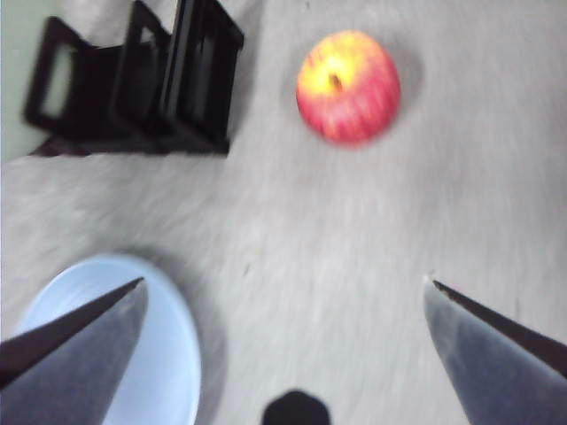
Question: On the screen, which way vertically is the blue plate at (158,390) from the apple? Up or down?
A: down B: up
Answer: A

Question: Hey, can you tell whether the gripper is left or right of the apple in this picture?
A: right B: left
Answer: B

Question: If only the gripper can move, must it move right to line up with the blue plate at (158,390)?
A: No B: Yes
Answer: A

